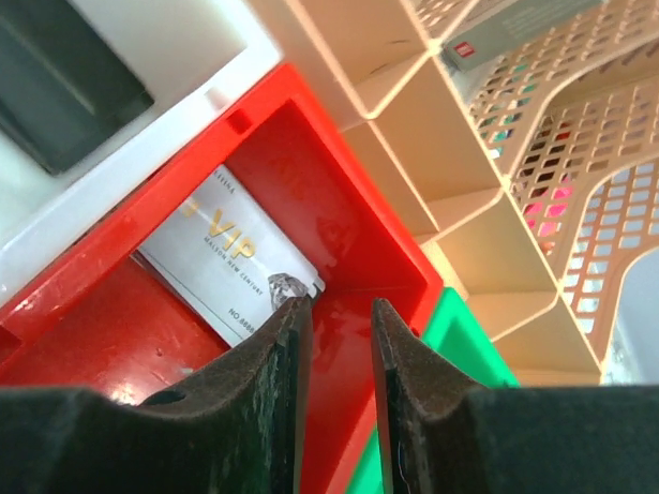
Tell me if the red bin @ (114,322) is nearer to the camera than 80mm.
no
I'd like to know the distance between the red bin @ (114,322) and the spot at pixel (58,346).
21mm
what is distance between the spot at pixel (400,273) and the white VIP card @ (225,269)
80mm
